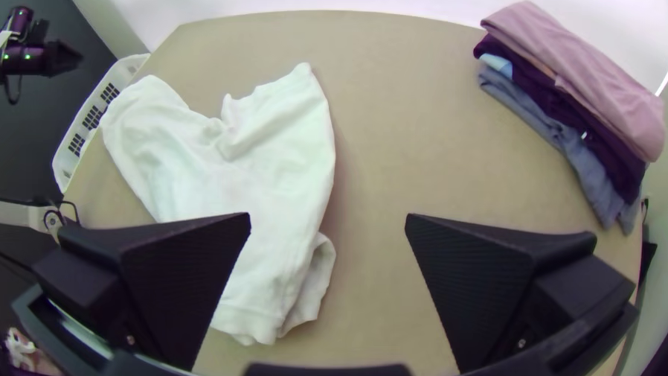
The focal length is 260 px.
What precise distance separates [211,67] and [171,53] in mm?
247

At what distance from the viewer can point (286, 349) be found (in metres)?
0.223

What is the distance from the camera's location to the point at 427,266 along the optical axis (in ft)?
0.307

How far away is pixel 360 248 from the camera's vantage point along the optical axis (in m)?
0.254

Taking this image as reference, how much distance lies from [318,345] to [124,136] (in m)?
0.509

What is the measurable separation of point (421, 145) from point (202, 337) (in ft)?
0.915

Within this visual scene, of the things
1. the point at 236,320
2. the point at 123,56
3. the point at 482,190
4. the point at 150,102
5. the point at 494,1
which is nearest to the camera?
the point at 236,320

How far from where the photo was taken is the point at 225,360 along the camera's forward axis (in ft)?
0.735

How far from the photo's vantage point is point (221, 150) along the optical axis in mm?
332

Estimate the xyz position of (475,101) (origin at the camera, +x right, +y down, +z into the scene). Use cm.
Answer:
(19.1, -11.0, 29.0)

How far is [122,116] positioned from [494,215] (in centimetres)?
70.6

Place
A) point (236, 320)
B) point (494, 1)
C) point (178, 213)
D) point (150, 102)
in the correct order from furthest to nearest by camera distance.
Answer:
point (150, 102)
point (494, 1)
point (178, 213)
point (236, 320)

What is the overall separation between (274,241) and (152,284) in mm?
207

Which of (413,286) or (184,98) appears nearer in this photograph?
(413,286)

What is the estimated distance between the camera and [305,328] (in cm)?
23.0

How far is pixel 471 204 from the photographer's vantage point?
0.245 m

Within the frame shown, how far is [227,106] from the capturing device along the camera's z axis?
1.160 feet

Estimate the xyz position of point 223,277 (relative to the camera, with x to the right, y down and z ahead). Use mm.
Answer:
(-41, 34, 85)

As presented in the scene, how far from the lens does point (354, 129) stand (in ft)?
1.015

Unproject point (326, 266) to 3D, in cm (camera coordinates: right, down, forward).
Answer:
(-0.7, 8.1, 25.2)

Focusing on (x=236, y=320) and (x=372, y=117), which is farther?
(x=372, y=117)

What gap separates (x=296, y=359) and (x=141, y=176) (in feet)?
1.202
